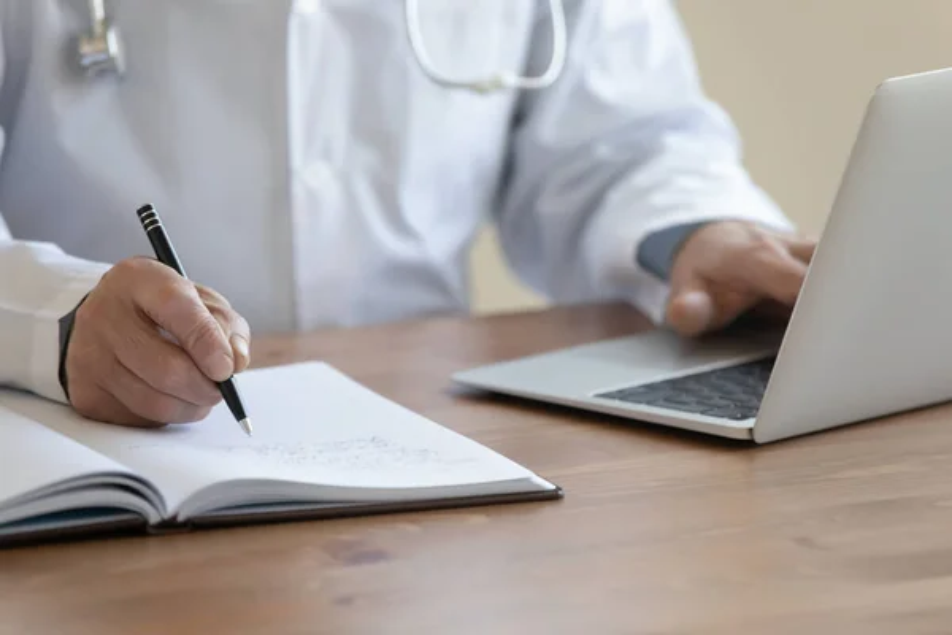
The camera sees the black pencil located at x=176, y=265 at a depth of 113cm.
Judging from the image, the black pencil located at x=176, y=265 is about 13cm long.
